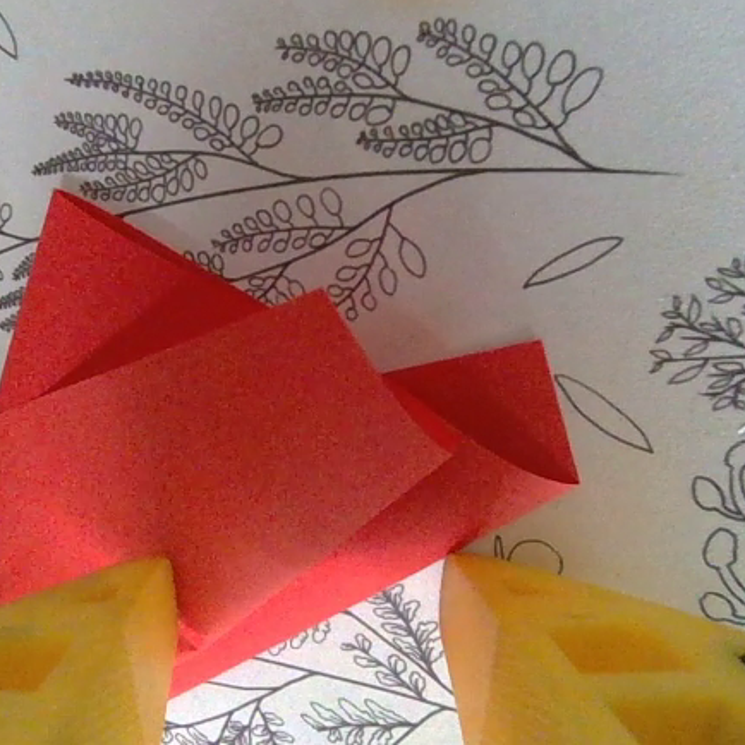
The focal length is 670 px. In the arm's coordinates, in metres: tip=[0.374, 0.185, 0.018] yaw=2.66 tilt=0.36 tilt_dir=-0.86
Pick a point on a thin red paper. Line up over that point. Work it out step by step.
Thin red paper: at (230, 454)
Where the gripper would land: (315, 579)
Error right in the image ≈ -0.011 m
Error up in the image ≈ 0.019 m
Image right, in the arm's axes = (cos(yaw), sin(yaw)) = (cos(2.66), sin(2.66)) = (-0.886, 0.463)
Image up, in the arm's axes = (-sin(yaw), cos(yaw)) = (-0.463, -0.886)
Move = error right × image right + error up × image up = -0.011 × (-0.886, 0.463) + 0.019 × (-0.463, -0.886) = (0.001, -0.022) m
Goal = tip + move = (0.374, 0.185) + (0.001, -0.022) = (0.375, 0.163) m
Length of the move = √(0.001² + (-0.022)²) = 0.022 m
Lined up before moving (within 0.02 m)? 0.022 ≥ 0.02, so no
